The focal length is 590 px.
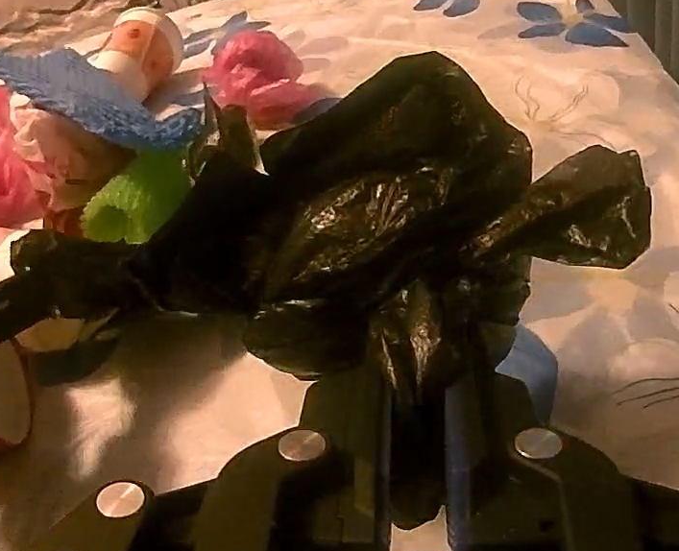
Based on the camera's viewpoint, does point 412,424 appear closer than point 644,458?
Yes

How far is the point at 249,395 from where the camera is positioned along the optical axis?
0.223 meters

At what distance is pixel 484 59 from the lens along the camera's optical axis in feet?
1.237

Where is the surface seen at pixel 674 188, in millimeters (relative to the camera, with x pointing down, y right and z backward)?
(-36, 150, -235)

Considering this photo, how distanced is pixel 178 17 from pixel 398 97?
2.096 ft

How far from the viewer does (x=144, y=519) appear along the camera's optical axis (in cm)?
7.1

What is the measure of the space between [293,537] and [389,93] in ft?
0.295

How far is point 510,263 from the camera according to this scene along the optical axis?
11.3 centimetres

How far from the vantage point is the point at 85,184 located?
1.013 feet

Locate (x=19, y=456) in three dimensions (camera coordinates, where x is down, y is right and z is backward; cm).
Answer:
(8.2, -13.9, -22.2)

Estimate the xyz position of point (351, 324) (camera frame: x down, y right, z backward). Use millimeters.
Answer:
(10, 2, -119)

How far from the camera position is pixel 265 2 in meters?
0.604

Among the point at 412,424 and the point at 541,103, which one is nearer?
the point at 412,424

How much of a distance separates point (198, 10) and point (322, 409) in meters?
0.686

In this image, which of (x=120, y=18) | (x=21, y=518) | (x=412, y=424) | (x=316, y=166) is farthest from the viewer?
(x=120, y=18)

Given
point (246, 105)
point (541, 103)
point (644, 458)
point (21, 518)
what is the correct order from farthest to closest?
point (246, 105) > point (541, 103) > point (21, 518) > point (644, 458)

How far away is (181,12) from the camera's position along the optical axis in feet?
2.214

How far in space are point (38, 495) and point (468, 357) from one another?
0.630 feet

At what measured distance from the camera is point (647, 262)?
0.701 feet

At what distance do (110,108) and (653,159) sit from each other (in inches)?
11.17

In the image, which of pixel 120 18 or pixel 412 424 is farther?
pixel 120 18

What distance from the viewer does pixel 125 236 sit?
0.928ft
